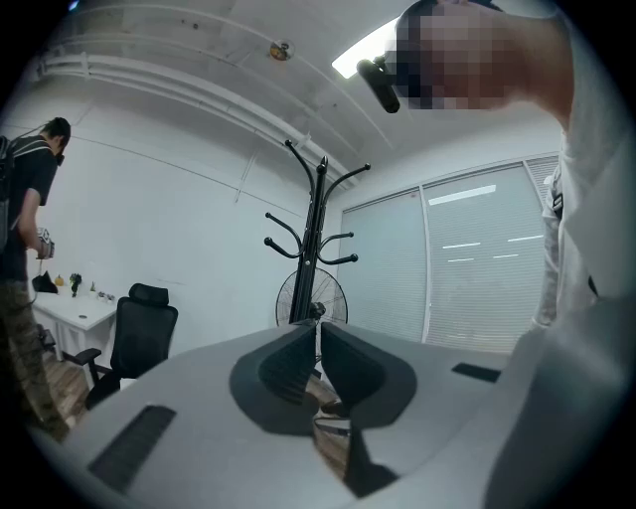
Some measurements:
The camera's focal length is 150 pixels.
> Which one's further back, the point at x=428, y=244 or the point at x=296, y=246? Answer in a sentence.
The point at x=296, y=246 is the more distant one.
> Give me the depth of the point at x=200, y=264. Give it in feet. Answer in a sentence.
Its depth is about 3.9 feet.
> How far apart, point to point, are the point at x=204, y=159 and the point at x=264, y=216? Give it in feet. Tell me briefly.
Best guess: 3.1 feet.
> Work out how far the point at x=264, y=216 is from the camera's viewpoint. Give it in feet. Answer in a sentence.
I'd say 5.4 feet.
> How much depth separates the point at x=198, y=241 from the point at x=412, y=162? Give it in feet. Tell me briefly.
0.8 feet behind.
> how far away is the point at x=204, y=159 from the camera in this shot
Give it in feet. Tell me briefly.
4.0 feet or so.
